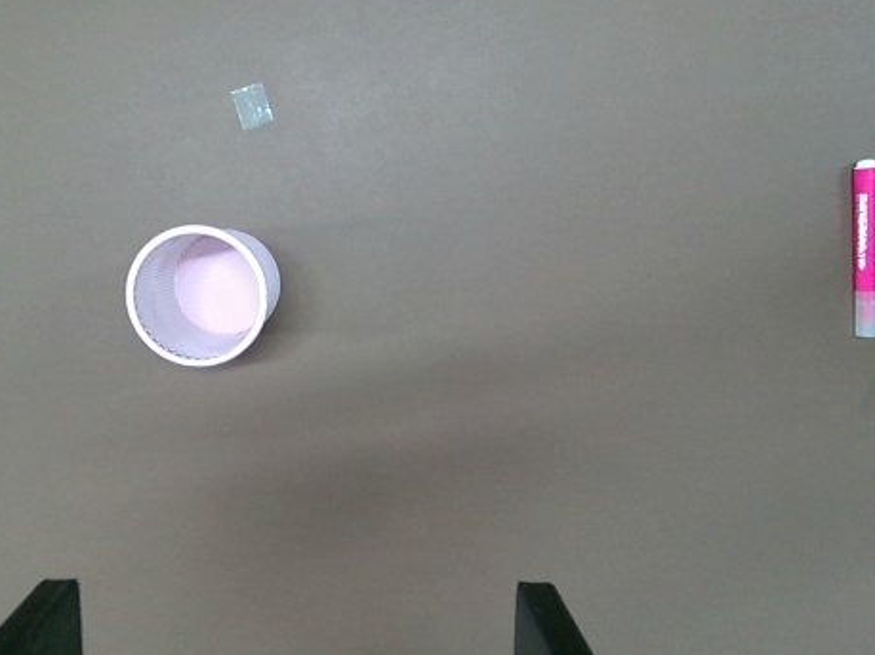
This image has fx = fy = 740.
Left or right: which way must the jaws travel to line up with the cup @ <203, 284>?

Hmm, left.

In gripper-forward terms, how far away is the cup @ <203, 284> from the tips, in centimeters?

Something like 39.7 centimetres.

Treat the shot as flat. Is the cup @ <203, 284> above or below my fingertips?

In the shot, the cup @ <203, 284> is above the fingertips.

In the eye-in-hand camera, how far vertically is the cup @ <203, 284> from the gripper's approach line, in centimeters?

Just 5.5 centimetres up.

